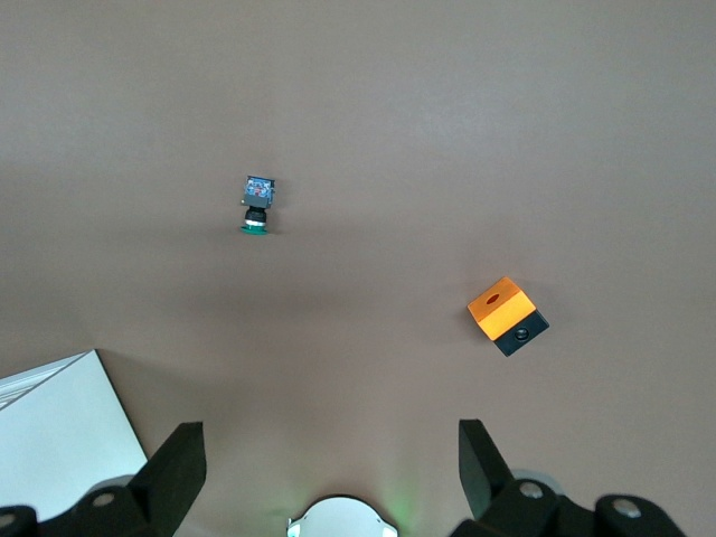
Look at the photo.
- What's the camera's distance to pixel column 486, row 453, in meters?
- 0.124 m
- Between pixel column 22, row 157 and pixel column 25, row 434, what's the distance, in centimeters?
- 38.3 cm
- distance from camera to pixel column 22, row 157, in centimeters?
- 61.6 cm
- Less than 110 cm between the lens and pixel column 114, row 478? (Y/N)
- Y
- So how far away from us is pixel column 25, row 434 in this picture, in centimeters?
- 53.1 cm
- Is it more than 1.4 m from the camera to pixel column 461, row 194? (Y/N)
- N
